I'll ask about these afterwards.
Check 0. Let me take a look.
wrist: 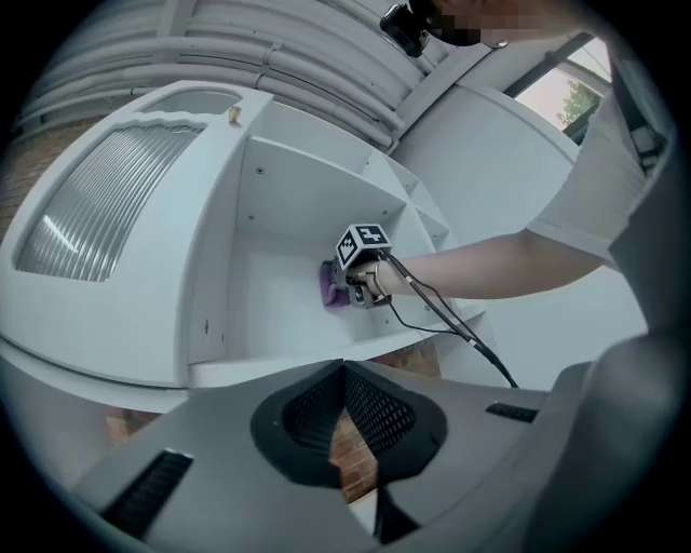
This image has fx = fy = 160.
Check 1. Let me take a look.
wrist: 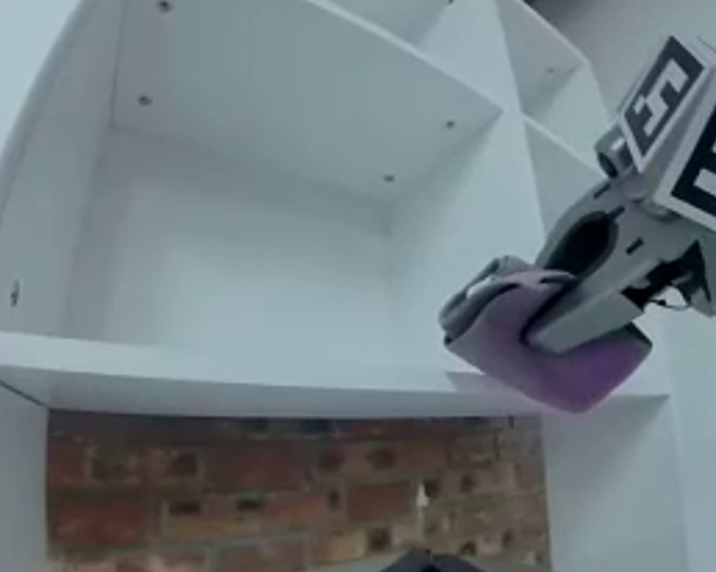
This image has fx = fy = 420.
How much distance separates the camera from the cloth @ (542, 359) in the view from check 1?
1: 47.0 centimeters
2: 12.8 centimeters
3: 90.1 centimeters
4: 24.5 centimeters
4: 24.5 centimeters
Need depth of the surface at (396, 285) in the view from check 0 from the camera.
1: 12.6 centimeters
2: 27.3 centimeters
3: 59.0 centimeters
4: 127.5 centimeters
2: 27.3 centimeters
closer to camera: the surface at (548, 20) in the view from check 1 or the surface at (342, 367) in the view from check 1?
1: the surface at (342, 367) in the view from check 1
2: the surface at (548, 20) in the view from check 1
1: the surface at (342, 367) in the view from check 1
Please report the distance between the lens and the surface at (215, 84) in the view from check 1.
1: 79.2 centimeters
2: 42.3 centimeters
2: 42.3 centimeters
